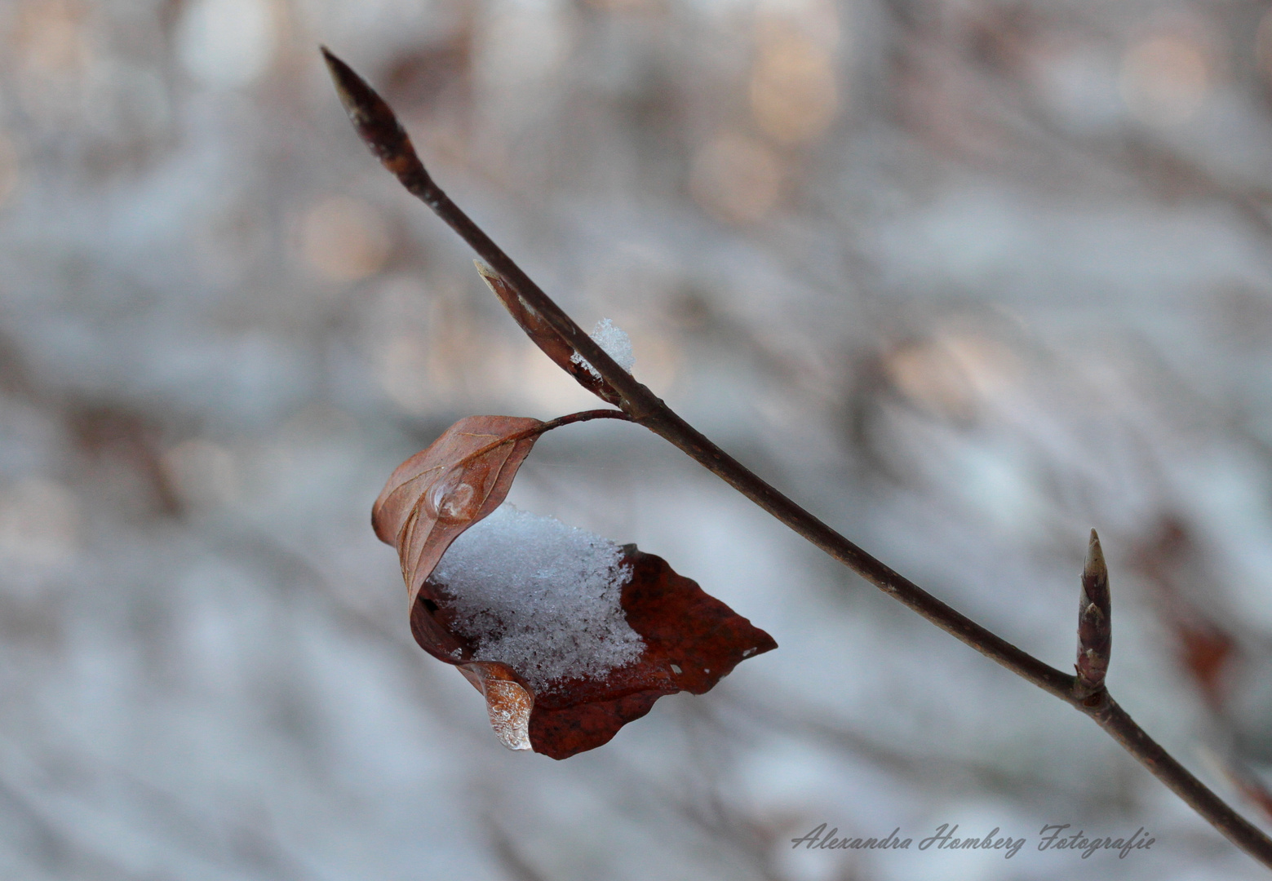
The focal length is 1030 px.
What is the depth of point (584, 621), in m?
0.114
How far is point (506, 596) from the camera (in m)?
0.118
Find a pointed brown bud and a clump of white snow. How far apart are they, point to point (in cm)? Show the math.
Pointed brown bud: pixel (1092, 622), depth ≈ 10.7 cm
Clump of white snow: pixel (539, 596), depth ≈ 11.7 cm
Offset in the image plane ≈ 5.9 cm
Depth offset = 11.7 - 10.7 = 1.0 cm
Distance = √(offset in the image plane² + depth offset²) = √(5.9² + 1.0²) = 6.0 cm
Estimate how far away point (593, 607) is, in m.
0.115
